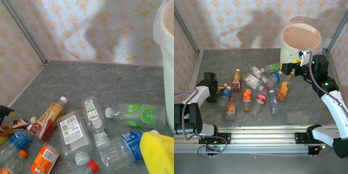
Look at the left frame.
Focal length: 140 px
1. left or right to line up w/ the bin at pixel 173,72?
The bin at pixel 173,72? right.
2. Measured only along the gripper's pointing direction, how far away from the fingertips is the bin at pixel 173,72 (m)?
About 0.141 m along the axis.
